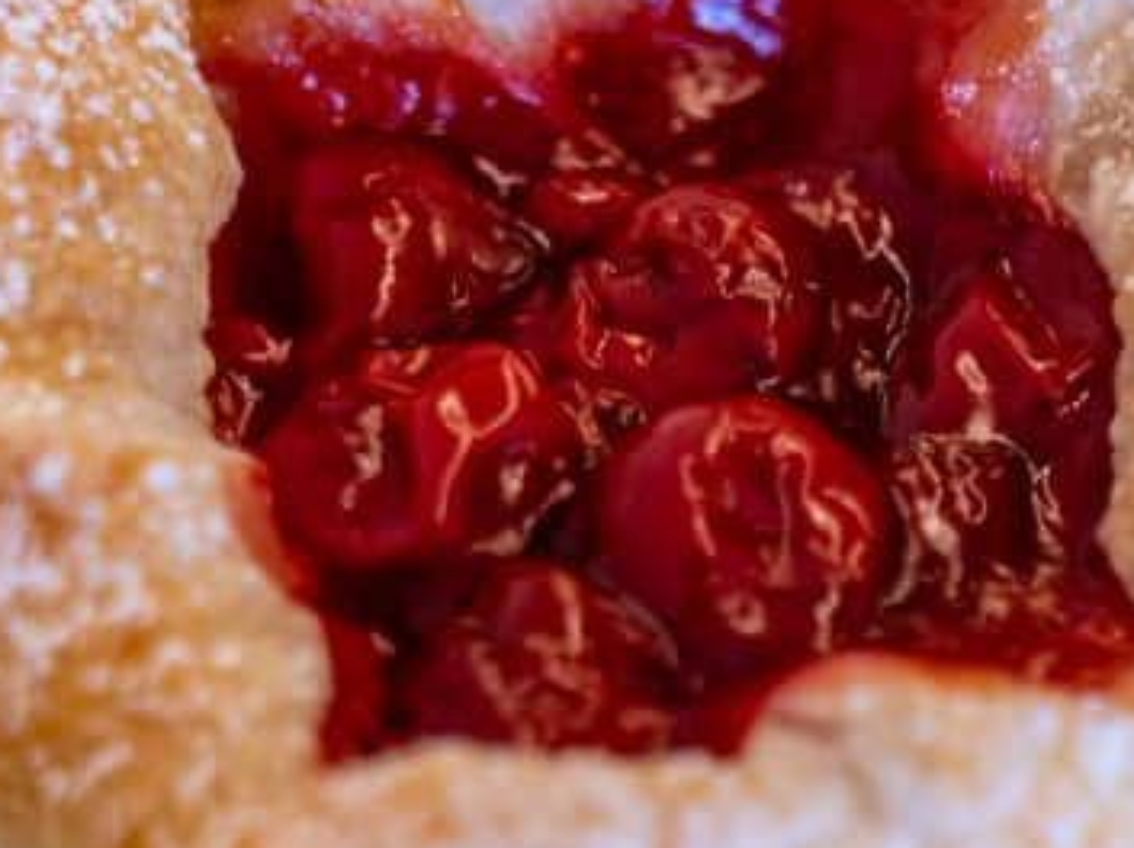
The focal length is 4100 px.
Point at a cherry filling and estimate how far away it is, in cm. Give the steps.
Location: (666, 348)
Opposite edges: (210, 358), (1113, 342)
Span in the image = √((1113 - 210)² + (358 - 342)²) = 903 px
Actual span ≈ 6.0 cm
Depth = focal length × actual span / span in the image = 4100 × 6.0 / 903 = 27.2 cm
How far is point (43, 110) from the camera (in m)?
0.268
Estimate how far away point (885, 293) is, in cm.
28.1
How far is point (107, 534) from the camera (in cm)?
24.9
